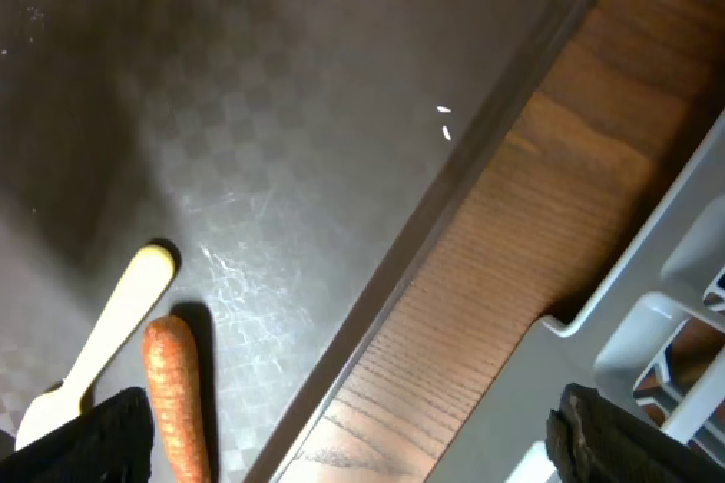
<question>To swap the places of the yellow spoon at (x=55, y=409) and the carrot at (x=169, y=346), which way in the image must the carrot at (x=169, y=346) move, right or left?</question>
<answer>left</answer>
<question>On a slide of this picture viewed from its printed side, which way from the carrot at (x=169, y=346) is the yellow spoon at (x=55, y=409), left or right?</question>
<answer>left</answer>
